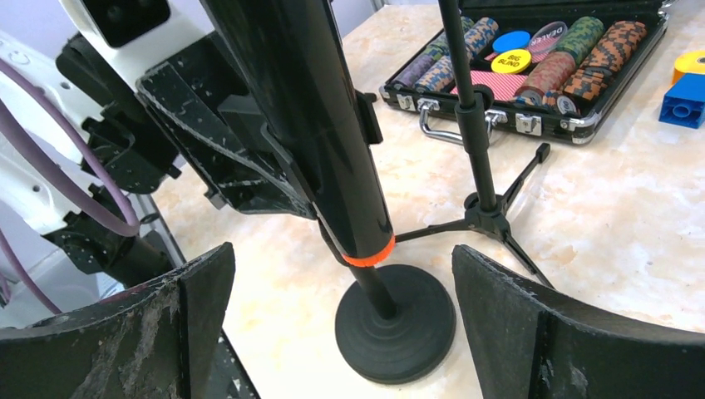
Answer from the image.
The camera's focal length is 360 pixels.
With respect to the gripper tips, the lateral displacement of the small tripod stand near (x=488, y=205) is 12.2 centimetres to the right.
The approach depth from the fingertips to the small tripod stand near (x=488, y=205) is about 11.7 centimetres.
